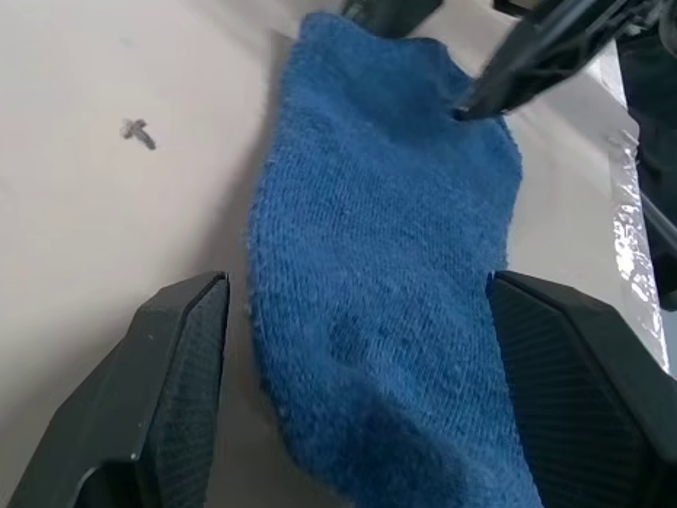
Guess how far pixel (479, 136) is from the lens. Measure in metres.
0.193 metres.
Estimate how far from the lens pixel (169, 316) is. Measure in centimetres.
8.1 centimetres.
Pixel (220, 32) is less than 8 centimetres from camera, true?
No.
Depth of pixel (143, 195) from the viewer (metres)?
0.113 metres.
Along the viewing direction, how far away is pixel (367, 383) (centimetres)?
11.1 centimetres.
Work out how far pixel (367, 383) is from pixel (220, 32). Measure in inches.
4.1 inches.
